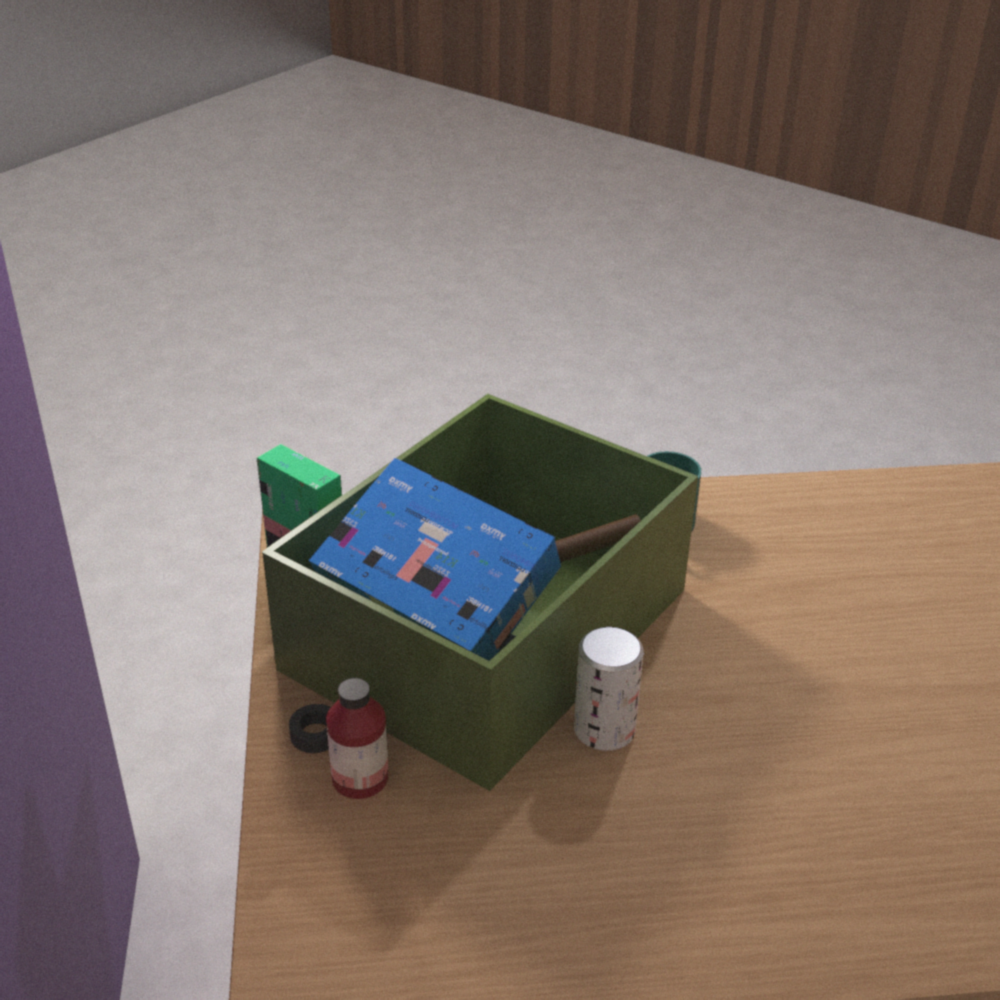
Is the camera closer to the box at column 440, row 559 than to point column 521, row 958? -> no
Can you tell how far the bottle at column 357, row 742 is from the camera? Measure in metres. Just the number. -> 1.31
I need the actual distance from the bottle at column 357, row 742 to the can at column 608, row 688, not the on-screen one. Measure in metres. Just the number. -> 0.26
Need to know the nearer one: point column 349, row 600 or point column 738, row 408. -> point column 349, row 600
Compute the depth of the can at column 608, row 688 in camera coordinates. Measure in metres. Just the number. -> 1.36
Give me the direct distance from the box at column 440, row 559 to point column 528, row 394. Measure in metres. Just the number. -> 2.00
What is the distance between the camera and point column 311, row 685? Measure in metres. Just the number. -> 1.48
